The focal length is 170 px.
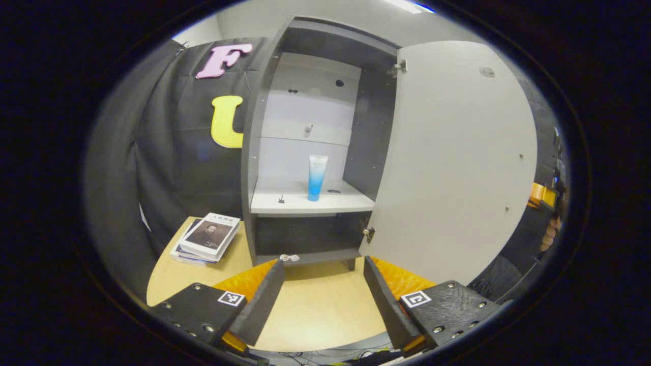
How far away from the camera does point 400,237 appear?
378mm

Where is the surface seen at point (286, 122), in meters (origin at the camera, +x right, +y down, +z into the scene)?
(-0.151, -0.285, 0.587)

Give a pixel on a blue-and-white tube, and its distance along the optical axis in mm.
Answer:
(316,178), 448 mm

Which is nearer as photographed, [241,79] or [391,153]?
[391,153]

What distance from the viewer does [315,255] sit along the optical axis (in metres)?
0.492

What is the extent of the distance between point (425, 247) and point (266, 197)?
442 mm

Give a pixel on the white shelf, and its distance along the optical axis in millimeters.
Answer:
(305, 203), 451 millimeters

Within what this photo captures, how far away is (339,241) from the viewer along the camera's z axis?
0.592 m

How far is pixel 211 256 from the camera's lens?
0.409 metres

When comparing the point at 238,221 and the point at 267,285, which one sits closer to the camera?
the point at 267,285

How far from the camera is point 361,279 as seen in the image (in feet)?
1.778

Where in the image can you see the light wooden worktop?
[315, 310]

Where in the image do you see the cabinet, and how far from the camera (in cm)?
(264, 152), 60.0 cm

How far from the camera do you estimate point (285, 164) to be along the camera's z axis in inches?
25.44

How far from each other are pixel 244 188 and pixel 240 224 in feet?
1.961

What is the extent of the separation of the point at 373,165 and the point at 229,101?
79.7 centimetres

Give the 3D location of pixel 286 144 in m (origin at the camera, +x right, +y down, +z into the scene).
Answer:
(-0.152, -0.186, 0.619)

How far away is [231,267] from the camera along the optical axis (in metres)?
0.484

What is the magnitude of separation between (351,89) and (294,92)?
0.862 ft

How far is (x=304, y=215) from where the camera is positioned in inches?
28.91

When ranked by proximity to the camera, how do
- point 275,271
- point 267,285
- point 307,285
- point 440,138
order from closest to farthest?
point 267,285, point 275,271, point 440,138, point 307,285
